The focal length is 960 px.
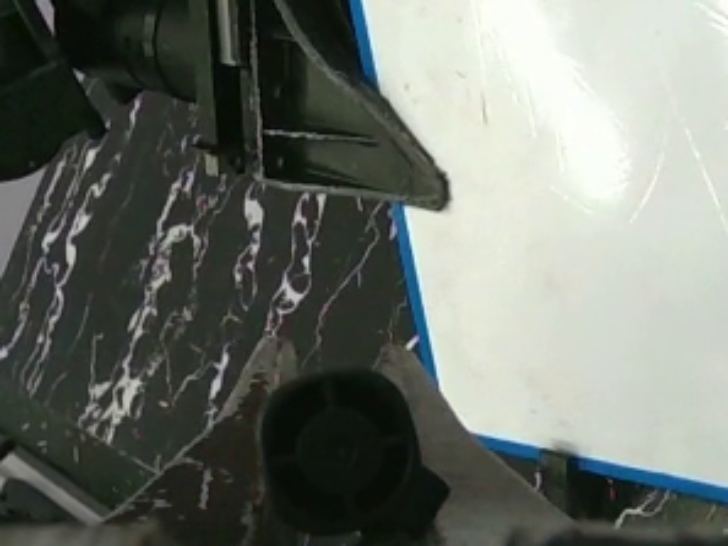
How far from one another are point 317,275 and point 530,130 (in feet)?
0.818

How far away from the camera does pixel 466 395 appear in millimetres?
397

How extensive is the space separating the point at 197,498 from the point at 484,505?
26 mm

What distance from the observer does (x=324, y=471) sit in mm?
89

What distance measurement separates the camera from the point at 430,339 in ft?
1.308

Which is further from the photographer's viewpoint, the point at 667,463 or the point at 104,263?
the point at 104,263

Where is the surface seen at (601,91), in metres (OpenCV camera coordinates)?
(0.076, -0.058, 0.306)

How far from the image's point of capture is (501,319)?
14.51 inches

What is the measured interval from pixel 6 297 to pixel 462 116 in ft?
1.935

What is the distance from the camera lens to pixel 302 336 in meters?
0.551

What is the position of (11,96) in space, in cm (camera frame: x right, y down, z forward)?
(-14.9, -7.5, 40.2)

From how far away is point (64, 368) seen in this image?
719 mm

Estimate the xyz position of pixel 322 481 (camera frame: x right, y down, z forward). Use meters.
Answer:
(-0.004, 0.019, 0.089)

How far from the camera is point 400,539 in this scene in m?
0.083

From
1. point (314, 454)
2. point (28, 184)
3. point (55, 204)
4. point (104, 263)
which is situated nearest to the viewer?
point (314, 454)

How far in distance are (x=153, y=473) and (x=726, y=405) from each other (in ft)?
1.278

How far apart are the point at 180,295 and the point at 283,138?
0.280 metres

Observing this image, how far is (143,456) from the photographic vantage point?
24.25 inches

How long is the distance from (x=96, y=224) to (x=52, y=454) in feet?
0.591

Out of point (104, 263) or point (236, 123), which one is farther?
point (104, 263)

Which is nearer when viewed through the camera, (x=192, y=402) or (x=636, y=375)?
(x=636, y=375)

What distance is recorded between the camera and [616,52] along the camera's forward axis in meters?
0.298

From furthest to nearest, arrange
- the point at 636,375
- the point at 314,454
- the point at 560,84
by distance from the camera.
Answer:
the point at 636,375 → the point at 560,84 → the point at 314,454
